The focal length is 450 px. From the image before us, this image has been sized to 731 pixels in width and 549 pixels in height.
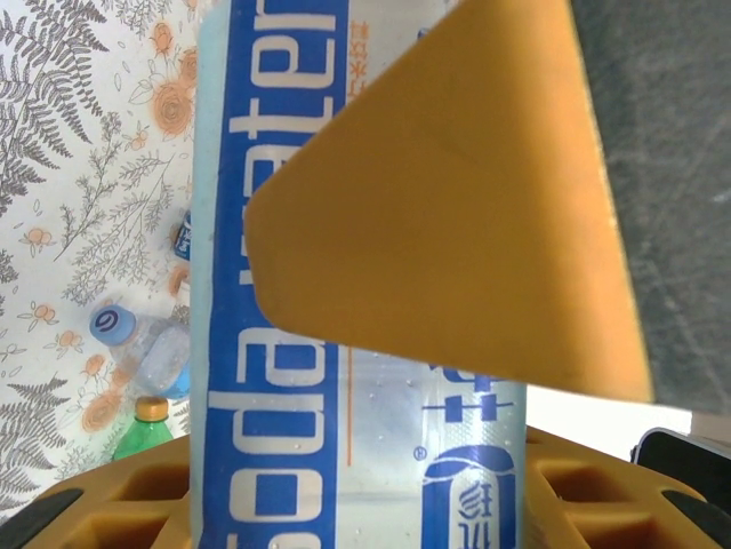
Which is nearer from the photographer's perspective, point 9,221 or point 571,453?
point 571,453

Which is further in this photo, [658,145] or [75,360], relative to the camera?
[75,360]

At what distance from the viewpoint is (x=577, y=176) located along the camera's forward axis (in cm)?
3.3

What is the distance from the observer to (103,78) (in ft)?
1.08

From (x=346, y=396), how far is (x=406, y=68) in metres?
0.04

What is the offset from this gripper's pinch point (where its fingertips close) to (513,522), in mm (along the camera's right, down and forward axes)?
(18, -3, -37)

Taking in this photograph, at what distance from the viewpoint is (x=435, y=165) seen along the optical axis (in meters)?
0.04

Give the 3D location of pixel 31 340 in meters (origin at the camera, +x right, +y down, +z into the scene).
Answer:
(-0.257, 0.051, 0.342)

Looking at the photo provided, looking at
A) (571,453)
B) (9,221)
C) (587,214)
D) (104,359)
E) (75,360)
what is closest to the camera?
(587,214)

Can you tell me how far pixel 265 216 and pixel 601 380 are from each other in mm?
37

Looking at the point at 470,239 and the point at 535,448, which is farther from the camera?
the point at 535,448

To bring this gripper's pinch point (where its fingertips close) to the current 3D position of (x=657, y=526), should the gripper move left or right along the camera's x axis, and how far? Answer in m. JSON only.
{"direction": "right", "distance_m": 0.035}

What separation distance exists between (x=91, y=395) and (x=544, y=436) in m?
0.45

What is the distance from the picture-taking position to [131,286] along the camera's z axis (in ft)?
1.36

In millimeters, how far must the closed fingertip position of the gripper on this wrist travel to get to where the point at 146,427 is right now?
447

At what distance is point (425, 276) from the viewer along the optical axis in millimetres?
40

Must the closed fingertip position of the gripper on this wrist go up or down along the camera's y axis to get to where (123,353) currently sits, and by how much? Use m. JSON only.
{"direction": "down", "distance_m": 0.042}

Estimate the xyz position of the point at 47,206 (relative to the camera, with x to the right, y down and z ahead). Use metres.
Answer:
(-0.230, -0.048, 0.321)

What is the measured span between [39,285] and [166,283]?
127 mm

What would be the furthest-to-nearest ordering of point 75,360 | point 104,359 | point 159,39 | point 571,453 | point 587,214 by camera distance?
1. point 104,359
2. point 75,360
3. point 159,39
4. point 571,453
5. point 587,214

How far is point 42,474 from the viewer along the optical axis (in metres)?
0.39

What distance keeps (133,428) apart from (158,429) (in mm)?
25

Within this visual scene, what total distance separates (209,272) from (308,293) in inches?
0.56

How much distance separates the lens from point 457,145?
3.7 cm

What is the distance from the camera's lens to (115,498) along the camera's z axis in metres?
0.06

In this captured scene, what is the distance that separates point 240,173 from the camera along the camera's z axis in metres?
0.06

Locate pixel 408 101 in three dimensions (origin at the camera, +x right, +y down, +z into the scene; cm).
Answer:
(0.4, -1.5, 3.9)
